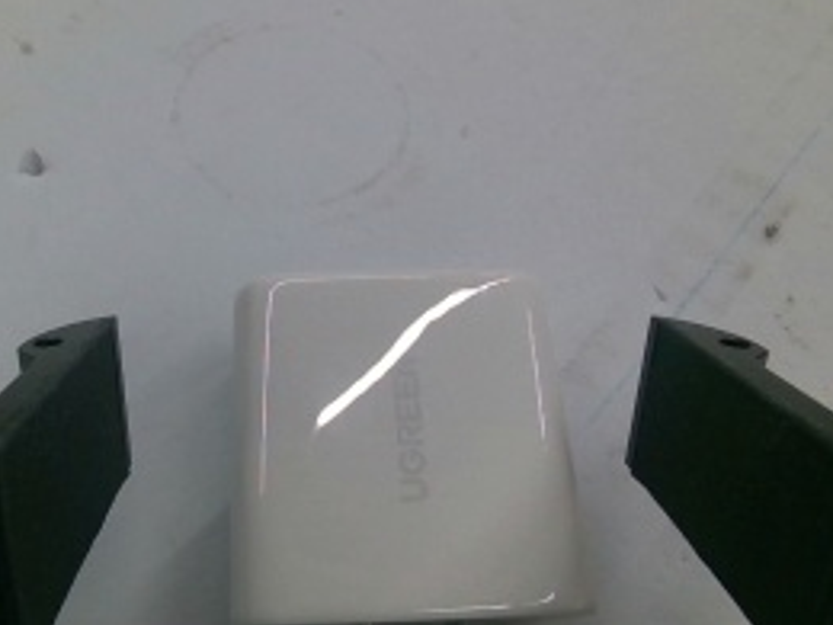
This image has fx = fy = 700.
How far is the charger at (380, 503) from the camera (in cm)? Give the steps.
Real size ~ 4.3 cm
Edge pixels: (235, 503), (571, 503)
Apparent size = 571 - 235 = 336 px
Distance = focal length * real size / apparent size = 700 * 4.3 / 336 = 9.0 cm
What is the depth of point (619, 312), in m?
0.132
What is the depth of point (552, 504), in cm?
8.9
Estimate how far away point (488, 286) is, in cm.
10.1
